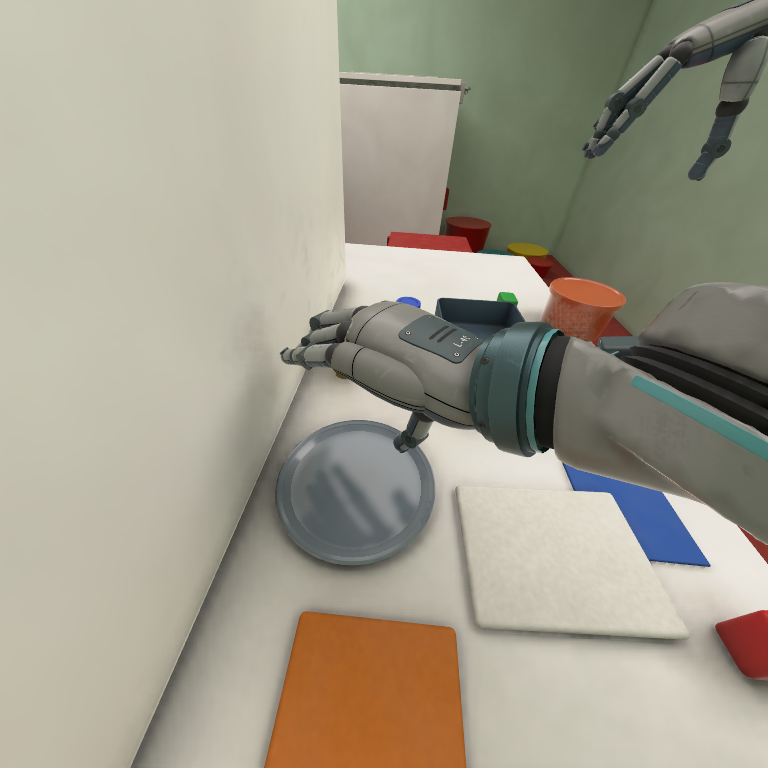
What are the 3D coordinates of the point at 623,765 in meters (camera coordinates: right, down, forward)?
(0.137, 0.217, 0.173)

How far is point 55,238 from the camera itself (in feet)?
0.33

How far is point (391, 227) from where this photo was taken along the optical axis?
277.3cm

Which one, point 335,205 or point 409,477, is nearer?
point 409,477

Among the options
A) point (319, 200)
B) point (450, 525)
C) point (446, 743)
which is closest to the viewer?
point (446, 743)

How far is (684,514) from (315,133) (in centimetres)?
56.1

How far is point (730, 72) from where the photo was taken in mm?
287

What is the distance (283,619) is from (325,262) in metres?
0.42

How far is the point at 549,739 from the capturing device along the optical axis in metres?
0.18

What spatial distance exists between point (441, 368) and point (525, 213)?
401.4cm

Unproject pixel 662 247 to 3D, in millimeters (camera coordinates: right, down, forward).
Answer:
(1902, -932, 2070)

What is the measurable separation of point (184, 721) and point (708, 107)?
10.651ft

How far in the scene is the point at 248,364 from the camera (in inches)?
9.53

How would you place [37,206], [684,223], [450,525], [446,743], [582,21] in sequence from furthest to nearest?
[582,21] > [684,223] > [450,525] > [446,743] > [37,206]

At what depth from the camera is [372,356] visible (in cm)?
16.7

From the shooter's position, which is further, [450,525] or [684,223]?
[684,223]

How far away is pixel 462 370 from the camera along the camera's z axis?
0.15 metres

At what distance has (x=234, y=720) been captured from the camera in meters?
0.18

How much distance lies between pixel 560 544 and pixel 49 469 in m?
0.32

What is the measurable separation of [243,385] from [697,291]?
255mm

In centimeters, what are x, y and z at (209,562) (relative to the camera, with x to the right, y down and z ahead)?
(-12.1, 12.4, 21.1)

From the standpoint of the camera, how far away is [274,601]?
0.731 feet

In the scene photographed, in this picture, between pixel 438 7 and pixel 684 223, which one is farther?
pixel 438 7
